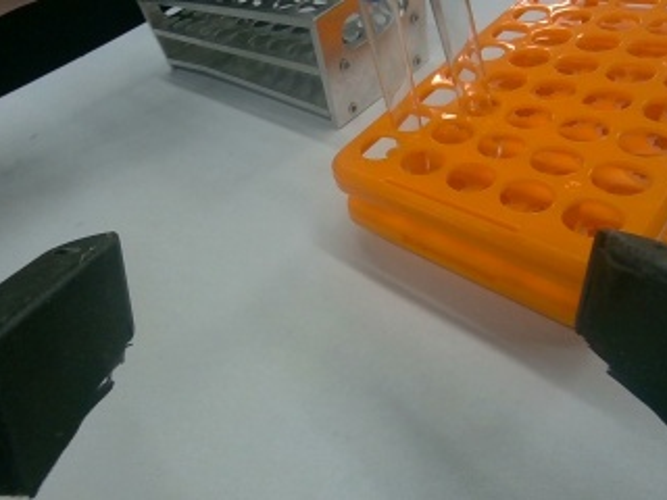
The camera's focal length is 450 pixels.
**Question:** How much further away from here is the point at 194,28 than the metal rack at 276,40? A rough figure will do.
**Answer:** 61 millimetres.

**Question:** Camera-to-orange rack at 547,157 range? A rough figure will do.
**Answer:** 177 millimetres.

**Question:** Distance of the point at 574,419 from the lens? A rough figure will do.
**Answer:** 154 millimetres.

**Question:** What is the depth value of the point at 124,473? A rough figure will do.
**Answer:** 174 millimetres.

**Question:** Can you estimate how far the orange rack at 547,157 is from the metal rack at 276,40? A rough figure will do.
**Answer:** 210 millimetres.

